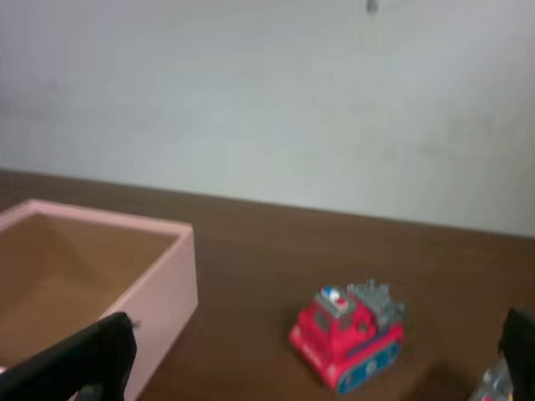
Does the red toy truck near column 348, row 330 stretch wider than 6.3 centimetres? Yes.
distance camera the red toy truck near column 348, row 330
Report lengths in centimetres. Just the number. 31.2
